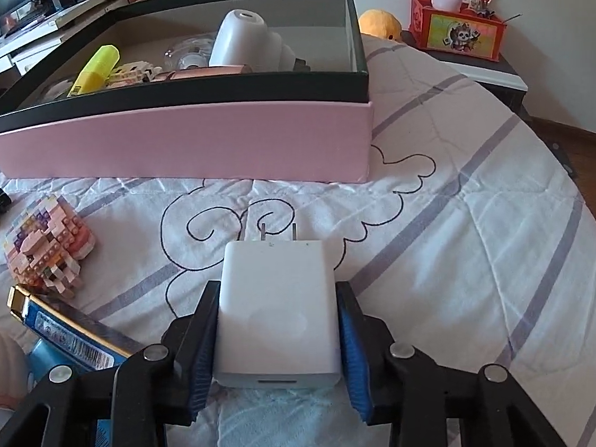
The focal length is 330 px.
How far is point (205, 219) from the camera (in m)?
0.154
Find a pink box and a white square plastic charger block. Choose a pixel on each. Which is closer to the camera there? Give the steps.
Pink box: at (259, 139), depth ≈ 14.8 cm
White square plastic charger block: at (277, 322), depth ≈ 9.5 cm
Depths: 9.5 < 14.8
Closer to the camera: white square plastic charger block
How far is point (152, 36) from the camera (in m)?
0.331
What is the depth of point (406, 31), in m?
1.057
